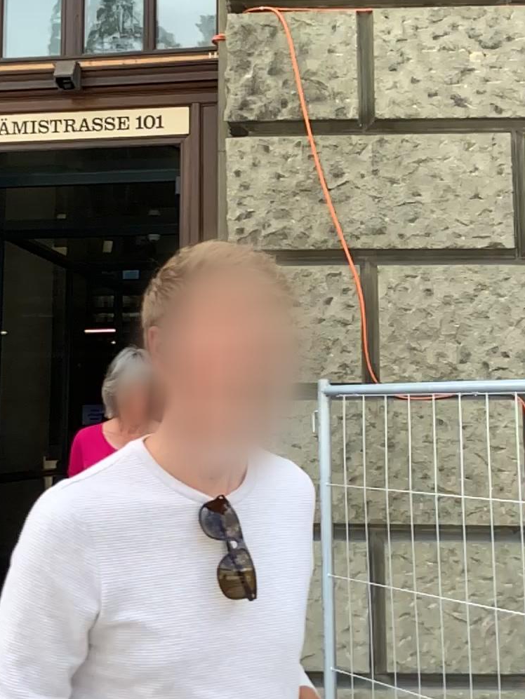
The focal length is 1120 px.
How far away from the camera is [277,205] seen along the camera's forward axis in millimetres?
4228

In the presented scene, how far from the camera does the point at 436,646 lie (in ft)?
13.5

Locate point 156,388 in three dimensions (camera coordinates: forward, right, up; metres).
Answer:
(1.61, -0.15, -0.06)

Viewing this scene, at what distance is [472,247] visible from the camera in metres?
4.21

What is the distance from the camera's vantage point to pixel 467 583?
4.10 metres

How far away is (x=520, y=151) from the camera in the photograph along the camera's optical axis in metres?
4.24

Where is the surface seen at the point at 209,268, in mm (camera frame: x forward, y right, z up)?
(1575, -75, 115)

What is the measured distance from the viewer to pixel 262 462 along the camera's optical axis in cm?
171

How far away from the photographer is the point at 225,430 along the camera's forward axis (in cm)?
160

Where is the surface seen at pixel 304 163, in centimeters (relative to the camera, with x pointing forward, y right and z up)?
(424, 16, 71)

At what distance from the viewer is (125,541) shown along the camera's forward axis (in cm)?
154

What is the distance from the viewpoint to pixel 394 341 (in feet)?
13.7
